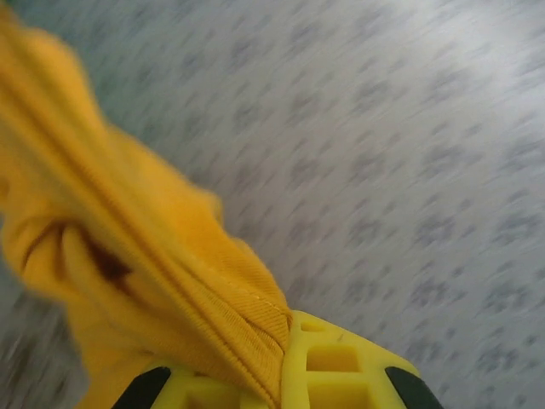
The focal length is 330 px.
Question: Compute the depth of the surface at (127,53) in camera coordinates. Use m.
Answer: 0.530 meters

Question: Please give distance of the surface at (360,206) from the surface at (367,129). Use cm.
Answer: 10.0 centimeters

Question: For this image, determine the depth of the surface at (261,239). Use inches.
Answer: 20.1 inches

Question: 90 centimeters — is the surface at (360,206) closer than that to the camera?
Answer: yes

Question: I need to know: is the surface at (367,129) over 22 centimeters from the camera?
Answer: yes

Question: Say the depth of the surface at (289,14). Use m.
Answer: 0.428 meters

